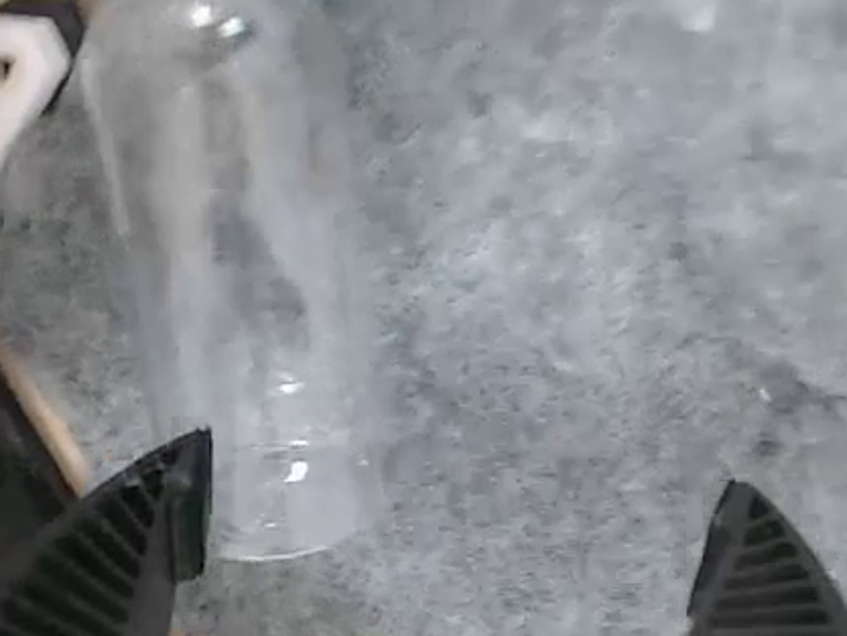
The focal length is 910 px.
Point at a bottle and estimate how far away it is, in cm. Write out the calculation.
Location: (212, 76)
Endpoints: (119, 231), (348, 183)
Apparent size = sqrt((348 - 119)^2 + (231 - 183)^2) = 234 px
True size ≈ 4.6 cm
Depth = focal length * true size / apparent size = 910 * 4.6 / 234 = 17.9 cm
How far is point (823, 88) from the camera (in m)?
0.168
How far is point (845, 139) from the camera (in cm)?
17.1
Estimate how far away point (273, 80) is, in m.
0.170
